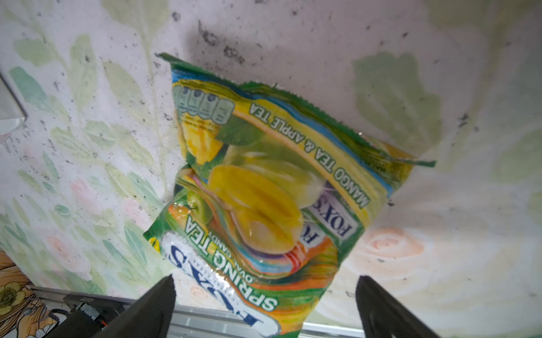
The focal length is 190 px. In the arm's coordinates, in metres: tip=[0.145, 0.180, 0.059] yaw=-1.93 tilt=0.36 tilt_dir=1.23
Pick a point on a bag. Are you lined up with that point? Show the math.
Bag: at (284, 186)
Where the gripper would land: (264, 284)
Error right in the image ≈ 0.005 m
Error up in the image ≈ 0.047 m
Image right, in the arm's axes = (cos(yaw), sin(yaw)) = (cos(-1.93), sin(-1.93)) = (-0.352, -0.936)
Image up, in the arm's axes = (-sin(yaw), cos(yaw)) = (0.936, -0.352)
Move = error right × image right + error up × image up = 0.005 × (-0.352, -0.936) + 0.047 × (0.936, -0.352) = (0.042, -0.021) m
Goal = tip + move = (0.145, 0.180) + (0.042, -0.021) = (0.187, 0.159) m
Length of the move = √(0.042² + (-0.021)²) = 0.047 m
Lined up (within 0.02 m)? 0.047 ≥ 0.02, so no
